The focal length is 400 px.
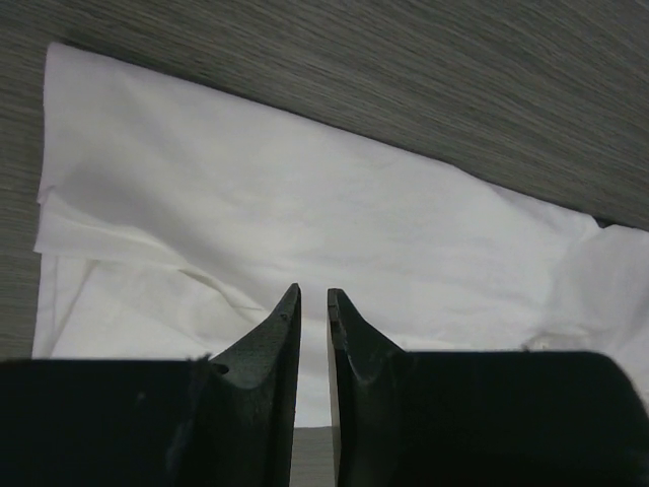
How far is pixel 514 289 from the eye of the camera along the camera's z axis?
32.5 cm

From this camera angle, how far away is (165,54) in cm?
19.3

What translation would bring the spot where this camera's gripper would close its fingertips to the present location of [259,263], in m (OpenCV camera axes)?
(-0.039, -0.007, 0.103)

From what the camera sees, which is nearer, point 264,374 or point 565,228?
point 264,374

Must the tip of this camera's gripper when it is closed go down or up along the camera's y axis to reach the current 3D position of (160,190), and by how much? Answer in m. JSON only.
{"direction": "up", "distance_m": 0.049}

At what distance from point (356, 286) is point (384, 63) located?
0.474ft

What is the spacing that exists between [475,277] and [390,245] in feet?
0.266

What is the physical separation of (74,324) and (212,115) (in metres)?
0.146

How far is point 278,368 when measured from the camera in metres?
0.075

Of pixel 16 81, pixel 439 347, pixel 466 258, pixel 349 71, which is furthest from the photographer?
pixel 439 347

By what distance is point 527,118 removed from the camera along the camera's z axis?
271 mm

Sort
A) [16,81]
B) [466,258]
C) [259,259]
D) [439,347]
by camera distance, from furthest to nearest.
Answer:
[439,347], [466,258], [259,259], [16,81]

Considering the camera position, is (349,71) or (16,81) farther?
(349,71)

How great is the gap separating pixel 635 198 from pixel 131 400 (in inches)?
16.43

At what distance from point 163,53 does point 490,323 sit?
0.999 ft

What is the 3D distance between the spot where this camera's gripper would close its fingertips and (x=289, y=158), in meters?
0.109

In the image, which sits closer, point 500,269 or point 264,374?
point 264,374

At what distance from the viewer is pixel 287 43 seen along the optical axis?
0.208m

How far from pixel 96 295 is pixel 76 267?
0.066ft

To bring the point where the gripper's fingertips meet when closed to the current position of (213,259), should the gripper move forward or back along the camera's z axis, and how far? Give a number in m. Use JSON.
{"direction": "forward", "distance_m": 0.093}

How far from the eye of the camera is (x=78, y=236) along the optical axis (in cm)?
21.4

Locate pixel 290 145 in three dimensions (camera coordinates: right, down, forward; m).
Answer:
(-0.020, -0.057, 0.228)

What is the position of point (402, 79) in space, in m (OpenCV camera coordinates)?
(0.045, -0.098, 0.234)

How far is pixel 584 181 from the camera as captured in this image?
31.1cm

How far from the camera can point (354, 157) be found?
0.242 metres

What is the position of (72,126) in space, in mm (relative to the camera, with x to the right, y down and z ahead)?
(-124, -58, 193)

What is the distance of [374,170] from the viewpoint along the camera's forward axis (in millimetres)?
249
